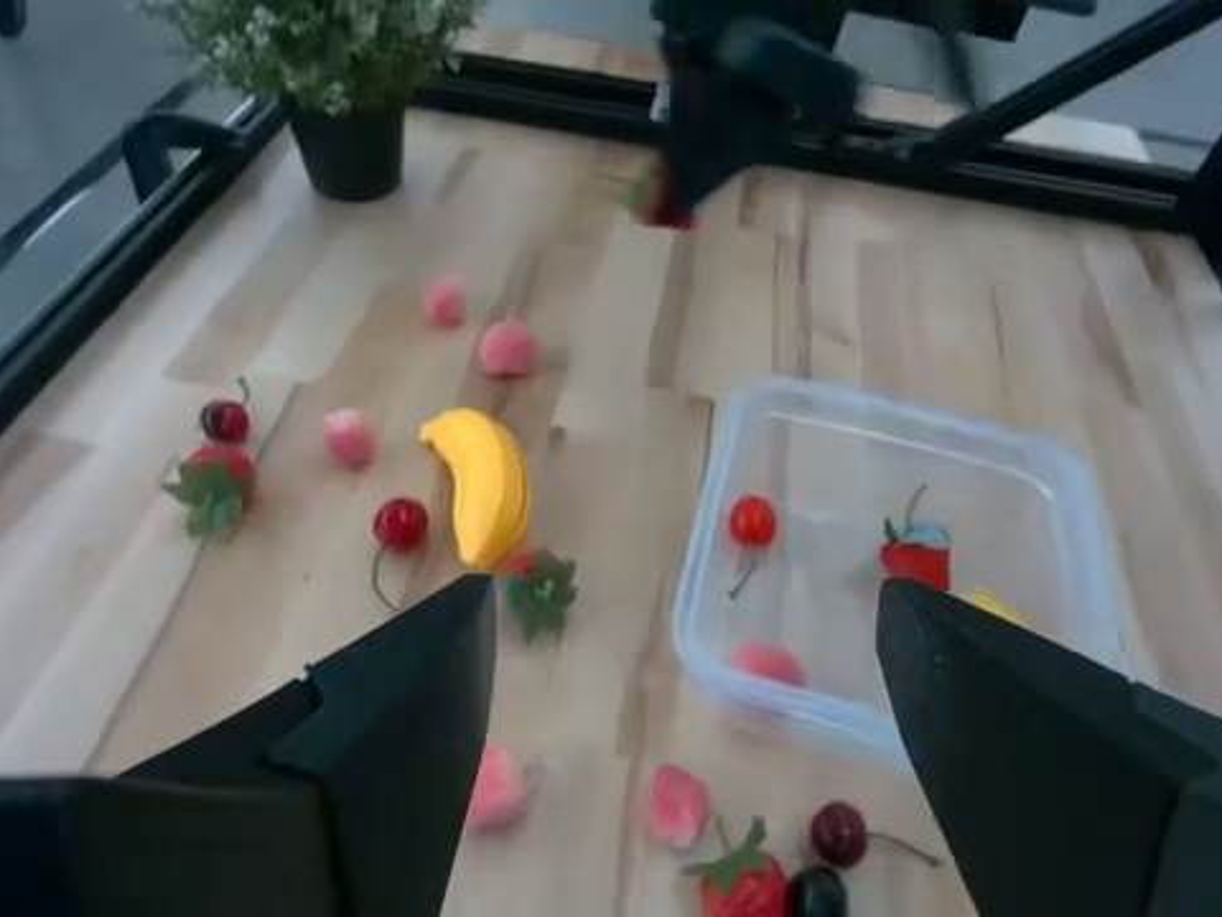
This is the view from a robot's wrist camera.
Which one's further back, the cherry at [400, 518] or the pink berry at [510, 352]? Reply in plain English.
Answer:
the pink berry
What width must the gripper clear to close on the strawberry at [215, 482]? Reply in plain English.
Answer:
Probably around 1.6 inches.
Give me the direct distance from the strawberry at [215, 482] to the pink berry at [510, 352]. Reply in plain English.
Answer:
6.6 inches or so.
